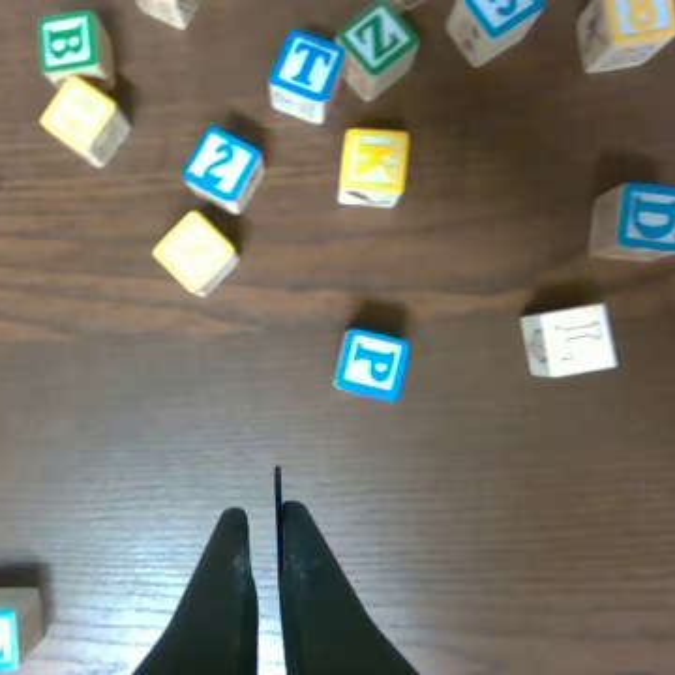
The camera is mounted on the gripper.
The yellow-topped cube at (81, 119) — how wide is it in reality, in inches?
about 1.5 inches

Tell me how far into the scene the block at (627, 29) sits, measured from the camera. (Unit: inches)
about 11.3 inches

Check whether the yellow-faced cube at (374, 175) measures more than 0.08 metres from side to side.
no

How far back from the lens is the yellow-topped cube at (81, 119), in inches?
about 12.2 inches

